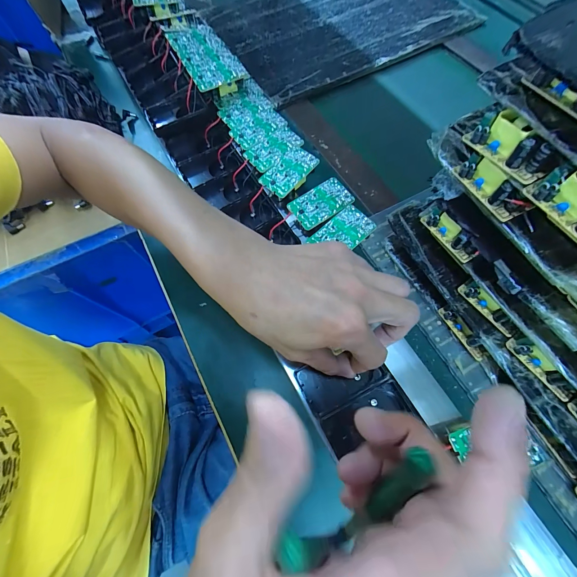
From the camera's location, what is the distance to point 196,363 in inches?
12.77

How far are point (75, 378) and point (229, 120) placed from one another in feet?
1.098

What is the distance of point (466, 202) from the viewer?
254 millimetres

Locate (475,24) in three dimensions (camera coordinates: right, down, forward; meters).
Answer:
(0.368, -0.520, 0.548)

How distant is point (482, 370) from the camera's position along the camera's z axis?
0.956 ft

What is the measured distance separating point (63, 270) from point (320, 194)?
15.85 inches

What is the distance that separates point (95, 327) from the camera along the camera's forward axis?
24.67 inches

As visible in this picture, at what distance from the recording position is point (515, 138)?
0.664ft

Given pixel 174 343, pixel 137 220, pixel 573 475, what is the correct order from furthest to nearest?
1. pixel 174 343
2. pixel 573 475
3. pixel 137 220

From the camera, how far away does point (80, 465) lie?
28.9 cm

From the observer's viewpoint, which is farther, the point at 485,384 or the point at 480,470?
the point at 485,384

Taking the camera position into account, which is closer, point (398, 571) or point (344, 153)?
point (398, 571)

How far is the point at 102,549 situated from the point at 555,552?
0.407 m

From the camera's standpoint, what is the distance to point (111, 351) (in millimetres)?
432

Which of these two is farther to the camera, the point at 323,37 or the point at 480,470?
the point at 323,37

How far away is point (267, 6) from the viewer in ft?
1.845

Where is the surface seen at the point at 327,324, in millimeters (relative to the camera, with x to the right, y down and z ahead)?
(24, 22, 172)

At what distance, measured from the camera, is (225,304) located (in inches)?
7.48

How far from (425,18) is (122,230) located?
690 mm

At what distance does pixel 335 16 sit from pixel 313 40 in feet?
0.304

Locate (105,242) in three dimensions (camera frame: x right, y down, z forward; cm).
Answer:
(-27.2, -6.8, 41.3)

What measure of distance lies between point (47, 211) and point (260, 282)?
457 millimetres

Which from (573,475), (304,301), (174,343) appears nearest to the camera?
(304,301)
